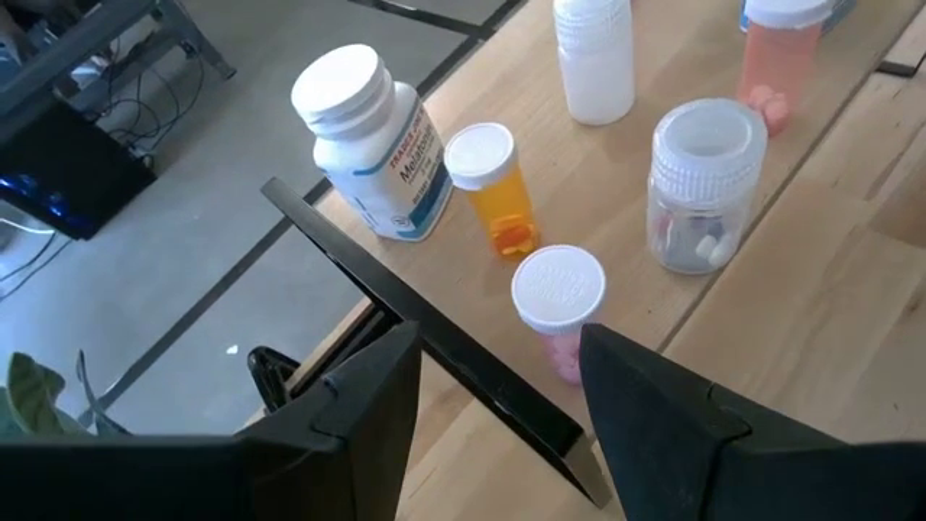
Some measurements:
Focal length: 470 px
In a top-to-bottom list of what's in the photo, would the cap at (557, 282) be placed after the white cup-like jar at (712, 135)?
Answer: Yes.
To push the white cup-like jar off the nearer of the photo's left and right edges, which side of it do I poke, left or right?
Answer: Left.
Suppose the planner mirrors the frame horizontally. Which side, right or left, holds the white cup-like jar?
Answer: Left.
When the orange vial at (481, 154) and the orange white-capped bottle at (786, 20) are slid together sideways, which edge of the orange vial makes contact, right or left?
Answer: Right.
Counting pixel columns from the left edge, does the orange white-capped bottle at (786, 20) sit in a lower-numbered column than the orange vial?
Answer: No.
